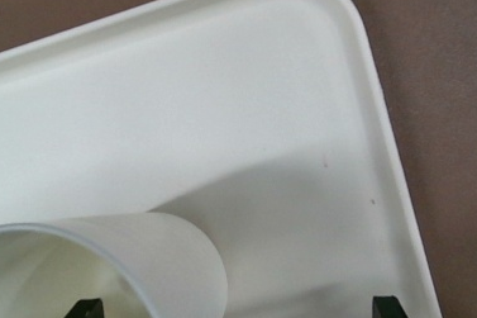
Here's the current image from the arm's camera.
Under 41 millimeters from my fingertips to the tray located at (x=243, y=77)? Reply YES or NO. NO
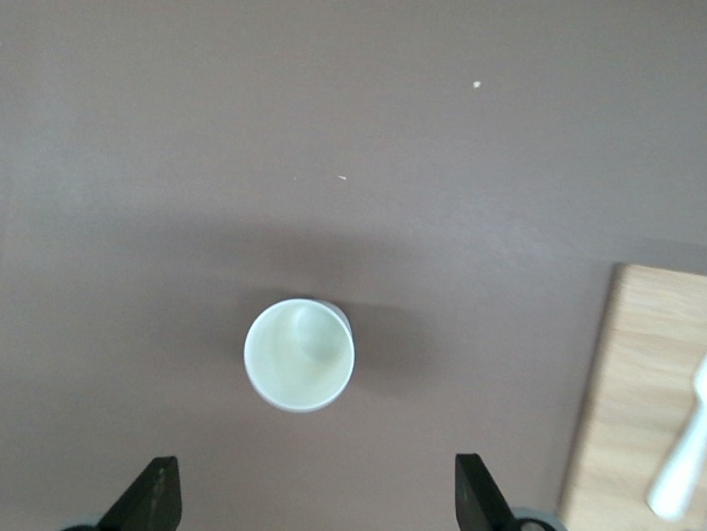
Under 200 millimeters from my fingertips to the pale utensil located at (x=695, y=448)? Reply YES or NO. NO
